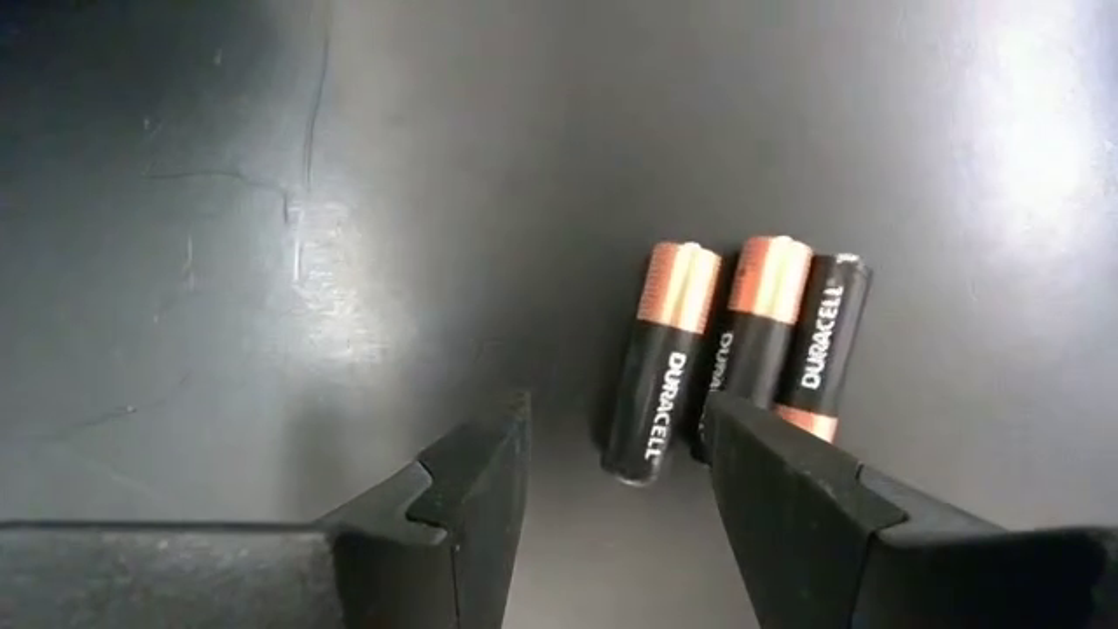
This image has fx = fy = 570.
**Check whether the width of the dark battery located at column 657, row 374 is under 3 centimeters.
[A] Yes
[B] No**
A

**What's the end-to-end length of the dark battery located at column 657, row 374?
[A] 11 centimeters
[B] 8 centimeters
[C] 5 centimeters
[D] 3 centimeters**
C

